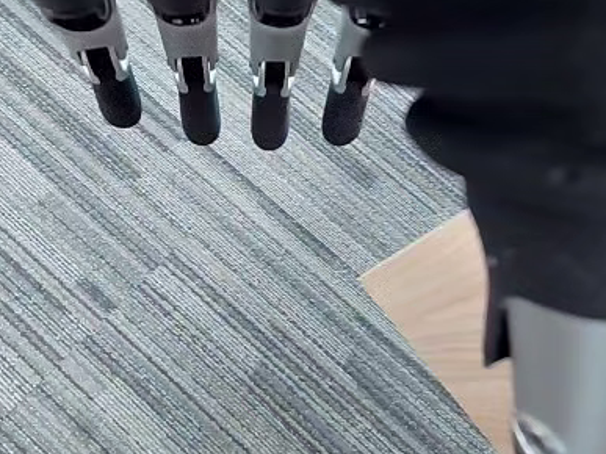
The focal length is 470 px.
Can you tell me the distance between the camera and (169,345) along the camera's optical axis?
0.486m

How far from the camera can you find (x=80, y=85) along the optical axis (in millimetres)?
553

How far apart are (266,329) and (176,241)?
0.462 ft

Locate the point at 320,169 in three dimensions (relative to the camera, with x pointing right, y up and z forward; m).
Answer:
(0.021, 0.073, 0.605)

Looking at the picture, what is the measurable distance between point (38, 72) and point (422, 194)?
0.502m

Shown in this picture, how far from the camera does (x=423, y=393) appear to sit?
0.544 m

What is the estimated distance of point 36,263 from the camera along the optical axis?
474 millimetres

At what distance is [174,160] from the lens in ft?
1.822

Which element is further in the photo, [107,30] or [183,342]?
[183,342]

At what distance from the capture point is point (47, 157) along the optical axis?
1.683 ft

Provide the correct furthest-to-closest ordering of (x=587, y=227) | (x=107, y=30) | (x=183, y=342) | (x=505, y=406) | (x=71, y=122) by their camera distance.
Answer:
(x=71, y=122), (x=183, y=342), (x=505, y=406), (x=107, y=30), (x=587, y=227)

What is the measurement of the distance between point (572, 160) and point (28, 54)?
2.132 feet

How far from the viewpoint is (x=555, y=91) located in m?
0.044

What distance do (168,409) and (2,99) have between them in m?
0.399

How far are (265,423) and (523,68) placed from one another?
49.6 cm

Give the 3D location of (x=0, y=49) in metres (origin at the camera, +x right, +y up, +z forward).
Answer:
(-0.365, 0.215, 0.538)

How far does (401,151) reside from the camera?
64.7cm

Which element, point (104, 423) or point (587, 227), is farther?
point (104, 423)

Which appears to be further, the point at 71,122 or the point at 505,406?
the point at 71,122

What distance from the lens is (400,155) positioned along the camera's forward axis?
64.3 centimetres

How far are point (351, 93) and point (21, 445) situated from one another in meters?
0.462

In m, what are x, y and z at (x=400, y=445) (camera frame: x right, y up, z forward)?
(0.101, -0.230, 0.518)

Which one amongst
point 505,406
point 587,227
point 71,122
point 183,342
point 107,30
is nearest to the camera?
point 587,227
